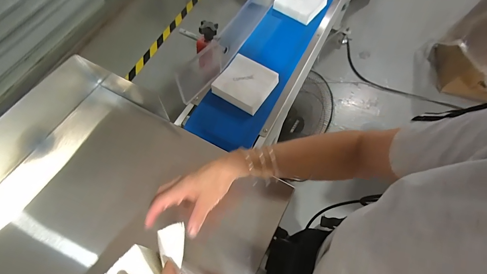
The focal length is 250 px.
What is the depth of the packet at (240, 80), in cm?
58.9
